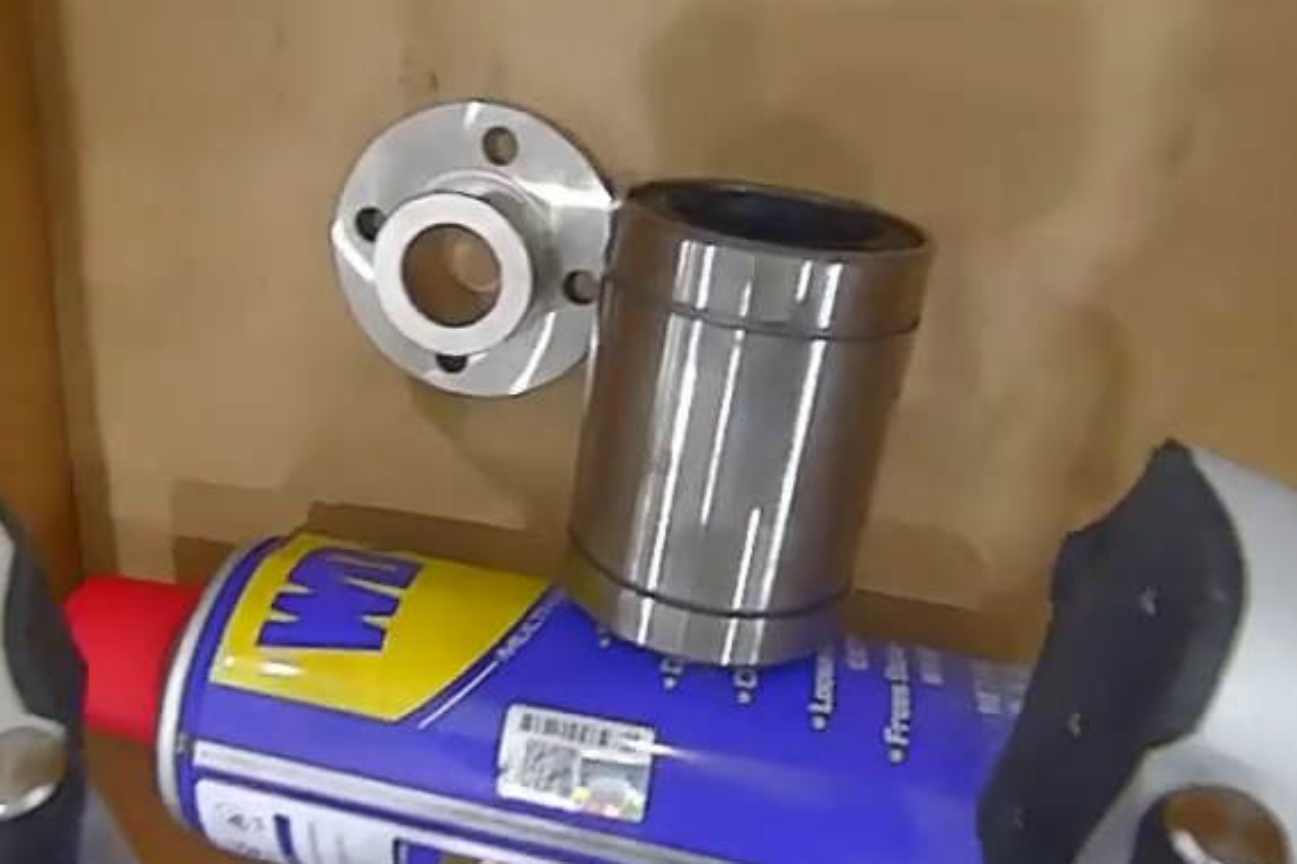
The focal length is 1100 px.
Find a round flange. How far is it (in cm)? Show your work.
Position in the image: (475, 245)
Edges: (442, 390), (492, 101)
Size in pixels = √((492 − 442)² + (390 − 101)²) = 293 px
Actual size ≈ 5.5 cm
Distance from the camera = focal length × actual size ÷ size in pixels = 1100 × 5.5 ÷ 293 = 20.6 cm
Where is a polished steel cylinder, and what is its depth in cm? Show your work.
Position in the image: (732, 406)
Edges: (590, 398), (883, 452)
Size in pixels = √((883 − 590)² + (452 − 398)²) = 298 px
Actual size ≈ 4.7 cm
Distance from the camera = focal length × actual size ÷ size in pixels = 1100 × 4.7 ÷ 298 = 17.3 cm
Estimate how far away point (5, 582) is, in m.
0.10
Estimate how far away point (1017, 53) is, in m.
0.17
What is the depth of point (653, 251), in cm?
16.0
